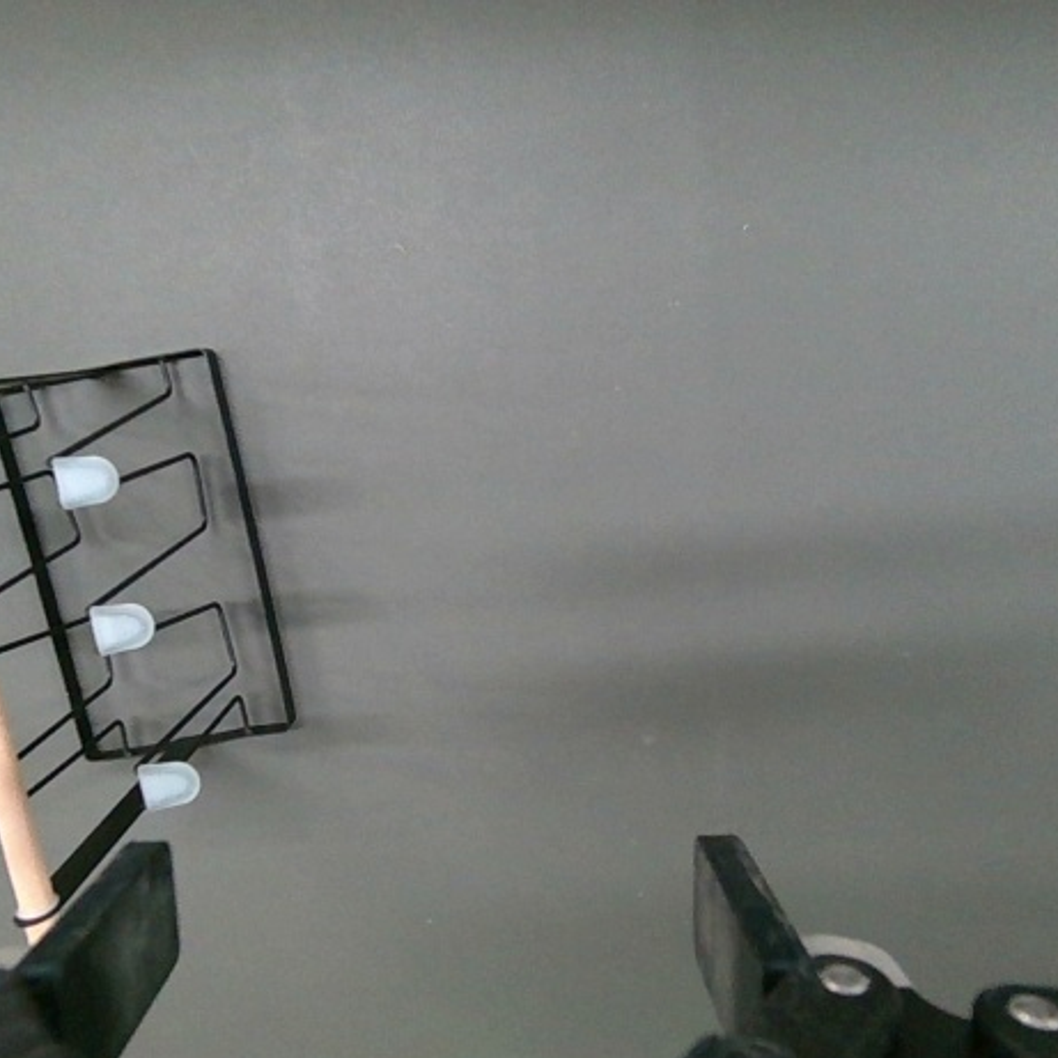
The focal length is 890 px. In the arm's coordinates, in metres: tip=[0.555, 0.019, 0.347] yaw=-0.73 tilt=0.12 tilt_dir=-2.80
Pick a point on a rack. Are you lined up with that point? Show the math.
Rack: pixel (251, 551)
Spot straight below the gripper: (511, 550)
Error right in the image: about -0.149 m
Error up in the image: about 0.002 m
Image right, in the arm's axes = (cos(yaw), sin(yaw)) = (cos(-0.73), sin(-0.73)) = (0.745, -0.667)
Image up, in the arm's axes = (-sin(yaw), cos(yaw)) = (0.667, 0.745)
Move = error right * image right + error up * image up = -0.149 * (0.745, -0.667) + 0.002 * (0.667, 0.745) = (-0.110, 0.101) m
Goal = tip + move = (0.555, 0.019) + (-0.110, 0.101) = (0.445, 0.120) m
Length of the move = sqrt((-0.110)^2 + 0.101^2) = 0.149 m
Lined up (within 0.02 m)? 0.149 >= 0.02, so no
